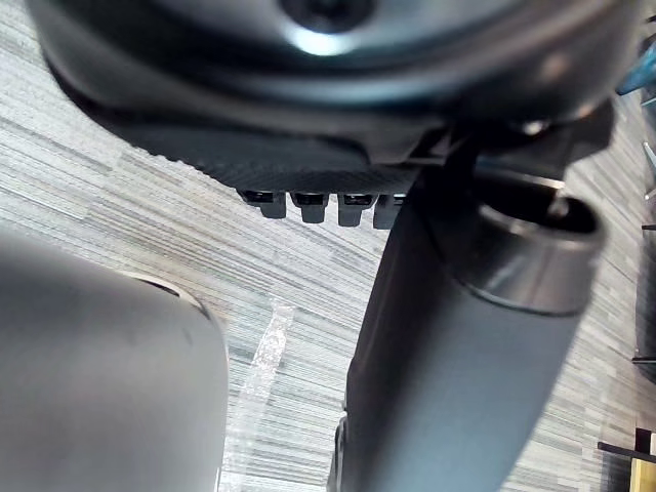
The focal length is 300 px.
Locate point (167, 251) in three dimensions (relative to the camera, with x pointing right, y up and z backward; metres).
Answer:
(-0.310, 0.019, -0.544)

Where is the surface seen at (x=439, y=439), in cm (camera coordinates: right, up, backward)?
(1.9, -3.5, -6.0)

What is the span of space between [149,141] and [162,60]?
1.8 centimetres

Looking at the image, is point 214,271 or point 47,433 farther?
point 214,271

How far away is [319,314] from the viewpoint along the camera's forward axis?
2.191 feet

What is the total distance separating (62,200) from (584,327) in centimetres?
152.1

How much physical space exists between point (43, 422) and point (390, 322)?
213 millimetres

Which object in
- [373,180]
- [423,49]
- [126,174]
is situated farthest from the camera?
[126,174]

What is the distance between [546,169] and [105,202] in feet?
2.093

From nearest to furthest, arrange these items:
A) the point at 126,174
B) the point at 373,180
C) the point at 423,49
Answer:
the point at 423,49, the point at 373,180, the point at 126,174

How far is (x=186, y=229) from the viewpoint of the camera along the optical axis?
0.560 metres

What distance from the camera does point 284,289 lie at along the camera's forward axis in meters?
0.637

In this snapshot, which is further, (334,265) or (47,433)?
(334,265)

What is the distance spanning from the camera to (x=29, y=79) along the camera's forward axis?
18.87 inches

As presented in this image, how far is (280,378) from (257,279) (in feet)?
0.680

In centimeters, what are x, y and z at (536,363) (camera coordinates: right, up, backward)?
(3.3, -1.7, -5.1)

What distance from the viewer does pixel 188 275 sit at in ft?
1.820

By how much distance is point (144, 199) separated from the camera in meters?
0.536

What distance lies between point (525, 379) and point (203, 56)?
71mm

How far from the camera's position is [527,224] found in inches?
1.71

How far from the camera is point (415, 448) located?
6.3cm

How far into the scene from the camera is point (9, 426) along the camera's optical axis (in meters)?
0.147

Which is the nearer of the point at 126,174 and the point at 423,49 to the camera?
the point at 423,49
